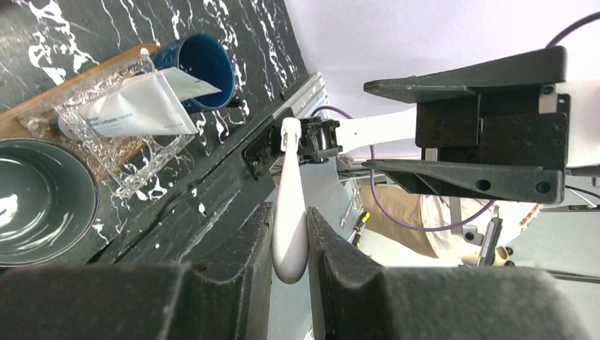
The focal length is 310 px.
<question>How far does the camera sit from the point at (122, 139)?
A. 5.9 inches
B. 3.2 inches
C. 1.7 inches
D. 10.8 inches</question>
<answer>D.</answer>
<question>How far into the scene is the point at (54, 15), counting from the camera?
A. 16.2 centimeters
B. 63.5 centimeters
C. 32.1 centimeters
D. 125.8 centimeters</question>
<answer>C.</answer>
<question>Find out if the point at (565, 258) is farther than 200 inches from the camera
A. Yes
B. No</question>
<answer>B.</answer>
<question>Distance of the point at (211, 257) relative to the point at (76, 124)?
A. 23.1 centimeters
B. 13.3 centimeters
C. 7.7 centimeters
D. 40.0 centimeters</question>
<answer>A.</answer>
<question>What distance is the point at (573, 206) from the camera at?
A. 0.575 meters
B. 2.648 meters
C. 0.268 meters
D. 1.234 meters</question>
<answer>A.</answer>
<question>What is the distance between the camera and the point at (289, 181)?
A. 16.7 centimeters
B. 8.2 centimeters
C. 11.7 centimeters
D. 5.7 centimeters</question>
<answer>A.</answer>
